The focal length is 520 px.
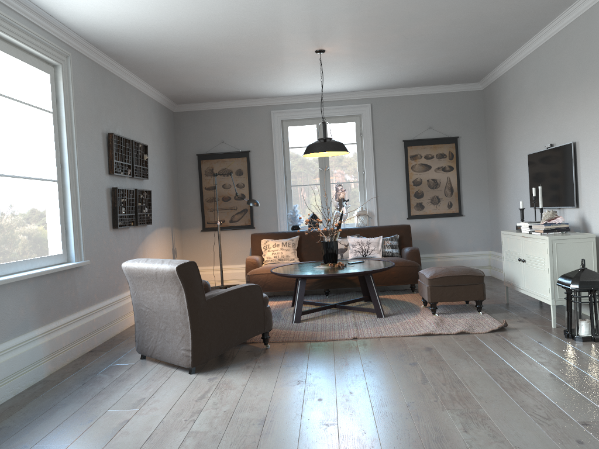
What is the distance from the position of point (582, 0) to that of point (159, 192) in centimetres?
504

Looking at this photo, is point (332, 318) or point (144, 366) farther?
point (332, 318)

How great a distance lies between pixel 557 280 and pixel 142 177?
14.4ft

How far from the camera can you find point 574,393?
2.85 meters

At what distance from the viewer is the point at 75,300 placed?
4.35 meters

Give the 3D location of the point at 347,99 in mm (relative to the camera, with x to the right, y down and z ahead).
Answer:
(686, -1757, 7464)

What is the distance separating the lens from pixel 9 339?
3.43 meters

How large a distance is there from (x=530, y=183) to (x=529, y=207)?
0.32m

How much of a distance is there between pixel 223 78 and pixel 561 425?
510 cm

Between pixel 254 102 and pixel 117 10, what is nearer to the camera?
pixel 117 10

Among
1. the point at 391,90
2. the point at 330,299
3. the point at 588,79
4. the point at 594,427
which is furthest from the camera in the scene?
the point at 391,90

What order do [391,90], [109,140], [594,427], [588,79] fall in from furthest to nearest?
[391,90], [109,140], [588,79], [594,427]

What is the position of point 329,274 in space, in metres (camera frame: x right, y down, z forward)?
(0.27, 0.49, 4.80)

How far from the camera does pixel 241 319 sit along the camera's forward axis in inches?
153

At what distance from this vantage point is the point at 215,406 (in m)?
2.99

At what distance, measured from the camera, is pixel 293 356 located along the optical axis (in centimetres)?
390

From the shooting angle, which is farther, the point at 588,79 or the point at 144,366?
the point at 588,79

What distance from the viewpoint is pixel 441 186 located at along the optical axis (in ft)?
24.3

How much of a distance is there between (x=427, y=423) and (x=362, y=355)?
1.25 m

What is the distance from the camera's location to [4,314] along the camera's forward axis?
3.41 m

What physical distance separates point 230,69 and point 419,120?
296 cm

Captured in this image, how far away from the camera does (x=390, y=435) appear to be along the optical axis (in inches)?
97.2

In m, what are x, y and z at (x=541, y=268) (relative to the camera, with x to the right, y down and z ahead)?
(2.06, 0.41, 4.42)
